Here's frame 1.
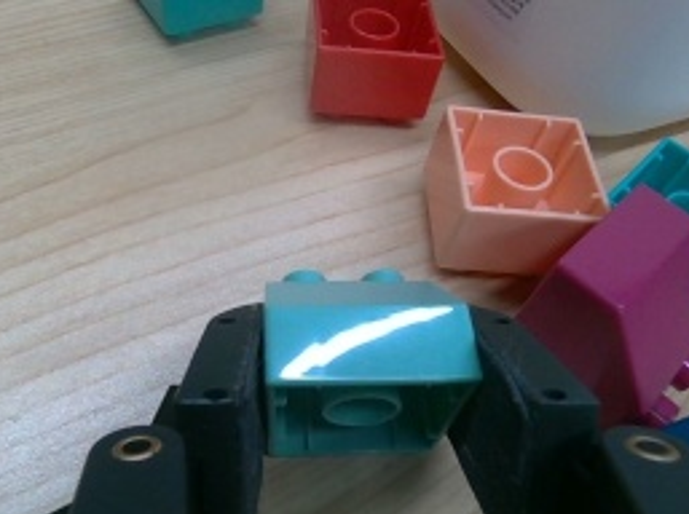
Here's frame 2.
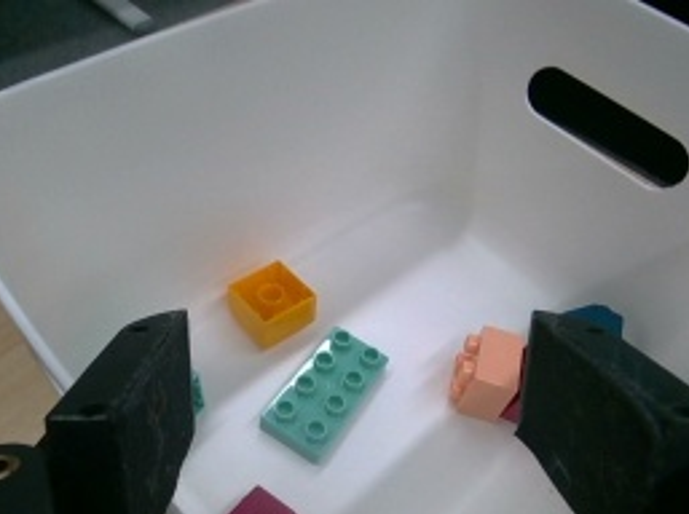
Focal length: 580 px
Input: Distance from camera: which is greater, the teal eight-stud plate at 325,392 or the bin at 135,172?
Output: the teal eight-stud plate
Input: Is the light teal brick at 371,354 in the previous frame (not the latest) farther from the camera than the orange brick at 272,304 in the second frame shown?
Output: no
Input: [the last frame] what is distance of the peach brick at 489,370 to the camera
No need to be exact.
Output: around 10 inches
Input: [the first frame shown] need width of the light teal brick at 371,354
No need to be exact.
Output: around 1 inch
